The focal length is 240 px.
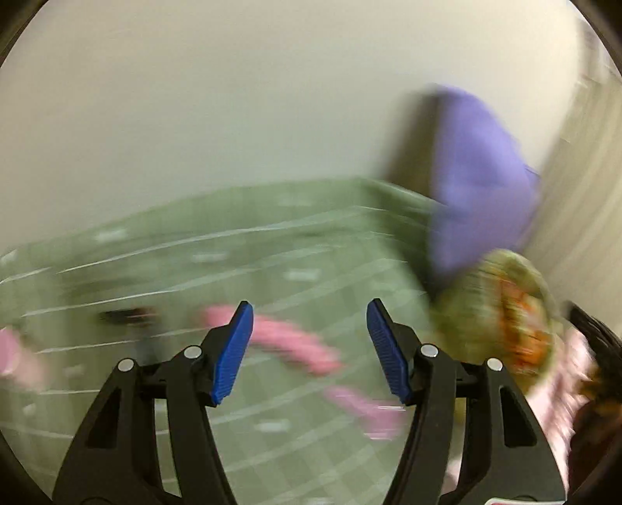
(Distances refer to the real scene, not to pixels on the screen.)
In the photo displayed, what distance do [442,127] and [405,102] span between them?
60 mm

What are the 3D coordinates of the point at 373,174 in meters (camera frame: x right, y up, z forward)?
(0.098, 0.115, 0.331)

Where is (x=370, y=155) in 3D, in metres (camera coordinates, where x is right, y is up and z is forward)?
(0.087, 0.133, 0.303)

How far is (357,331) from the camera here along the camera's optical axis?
26.6 cm

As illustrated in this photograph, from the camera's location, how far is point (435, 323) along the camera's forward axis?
27.9cm

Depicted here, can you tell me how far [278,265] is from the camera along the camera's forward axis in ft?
0.875

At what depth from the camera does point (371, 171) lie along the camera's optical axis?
0.326m

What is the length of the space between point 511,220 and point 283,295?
1.534 ft

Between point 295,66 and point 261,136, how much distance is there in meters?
0.082

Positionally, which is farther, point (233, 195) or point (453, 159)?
point (453, 159)

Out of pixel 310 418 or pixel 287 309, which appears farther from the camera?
pixel 287 309

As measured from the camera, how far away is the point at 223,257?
23.8cm

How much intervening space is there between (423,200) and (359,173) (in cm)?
9.8

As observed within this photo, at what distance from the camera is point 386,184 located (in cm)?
29.5

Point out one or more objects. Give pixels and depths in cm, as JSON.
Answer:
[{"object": "green checked bedspread", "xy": [272, 272], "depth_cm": 26.4}, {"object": "pink wrapper-like strip", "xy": [295, 342], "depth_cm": 23.8}]

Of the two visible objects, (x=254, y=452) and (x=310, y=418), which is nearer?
(x=254, y=452)

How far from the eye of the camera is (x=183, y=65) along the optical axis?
0.435 ft

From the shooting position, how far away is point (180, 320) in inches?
8.61
